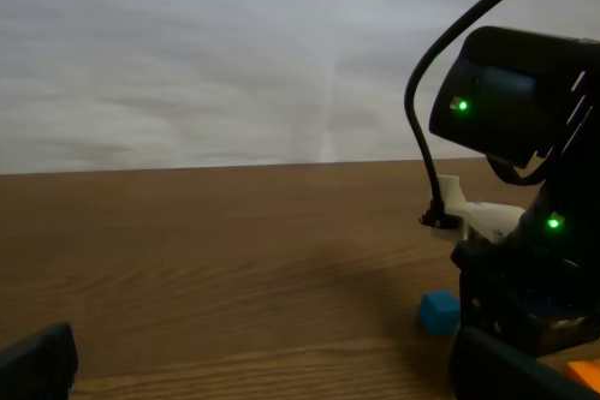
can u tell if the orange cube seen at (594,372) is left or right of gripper right
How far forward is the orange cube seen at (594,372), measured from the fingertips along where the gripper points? 10.5 centimetres
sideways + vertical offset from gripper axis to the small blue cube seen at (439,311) 14.4 centimetres right, then 15.7 centimetres down
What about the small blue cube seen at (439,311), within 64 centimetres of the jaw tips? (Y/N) Y
